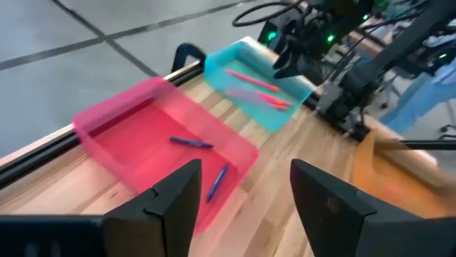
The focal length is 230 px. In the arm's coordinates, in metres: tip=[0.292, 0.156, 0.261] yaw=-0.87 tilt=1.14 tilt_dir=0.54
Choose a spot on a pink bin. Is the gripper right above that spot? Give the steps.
Pink bin: at (125, 127)
Spot straight below the gripper: below the picture
Offset right in the picture: about -0.126 m
Offset up in the picture: about 0.243 m
Picture right, in the arm's axes = (cos(yaw), sin(yaw)) = (cos(-0.87), sin(-0.87)) = (0.645, -0.764)
Picture up, in the arm's axes = (-sin(yaw), cos(yaw)) = (0.764, 0.645)
Move = offset right * picture right + offset up * picture up = -0.126 * (0.645, -0.764) + 0.243 * (0.764, 0.645) = (0.104, 0.253) m
Target = tip + move = (0.292, 0.156) + (0.104, 0.253) = (0.396, 0.409) m
Distance to move = sqrt(0.104^2 + 0.253^2) = 0.274 m
Lined up (within 0.02 m)? 0.274 >= 0.02, so no
